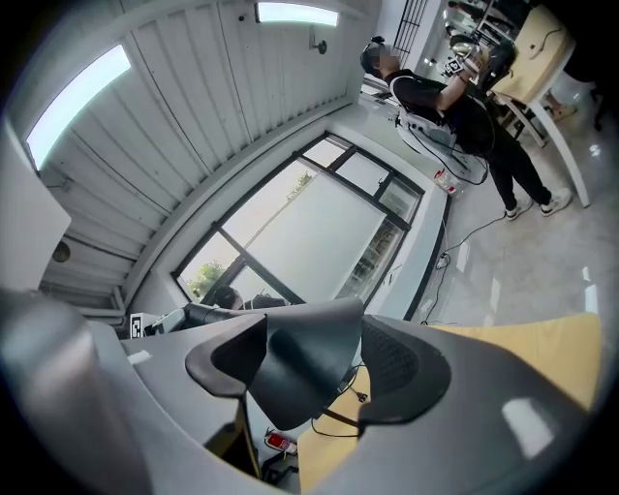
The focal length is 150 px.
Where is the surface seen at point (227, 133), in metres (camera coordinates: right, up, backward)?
(-1.007, 1.382, -1.363)

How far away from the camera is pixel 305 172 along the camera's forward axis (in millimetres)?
2201

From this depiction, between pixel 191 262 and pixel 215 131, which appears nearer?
pixel 215 131

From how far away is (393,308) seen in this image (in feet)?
4.347

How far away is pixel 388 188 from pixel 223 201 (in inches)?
102.34

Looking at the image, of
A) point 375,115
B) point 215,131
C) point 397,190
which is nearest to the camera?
point 215,131

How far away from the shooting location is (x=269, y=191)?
206.8cm

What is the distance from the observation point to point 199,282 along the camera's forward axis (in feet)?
5.412

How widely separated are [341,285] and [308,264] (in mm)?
469

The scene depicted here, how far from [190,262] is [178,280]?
0.299 m

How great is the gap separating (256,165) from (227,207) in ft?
2.349

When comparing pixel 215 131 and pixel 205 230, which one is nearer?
pixel 215 131

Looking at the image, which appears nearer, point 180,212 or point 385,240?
point 180,212

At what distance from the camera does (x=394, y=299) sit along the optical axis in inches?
53.19

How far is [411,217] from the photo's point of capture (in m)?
1.990

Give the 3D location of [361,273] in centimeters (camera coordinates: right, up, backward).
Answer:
(66.8, -33.7, -179.8)

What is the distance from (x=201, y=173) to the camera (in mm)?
1469

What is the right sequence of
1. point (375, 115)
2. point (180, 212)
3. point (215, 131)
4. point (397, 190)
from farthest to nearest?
1. point (397, 190)
2. point (375, 115)
3. point (180, 212)
4. point (215, 131)

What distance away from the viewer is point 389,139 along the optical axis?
180.9cm

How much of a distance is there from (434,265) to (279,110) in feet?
9.867

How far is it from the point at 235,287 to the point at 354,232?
5.475 ft

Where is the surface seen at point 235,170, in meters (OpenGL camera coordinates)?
(-0.971, 1.014, -1.671)

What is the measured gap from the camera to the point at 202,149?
1270 mm
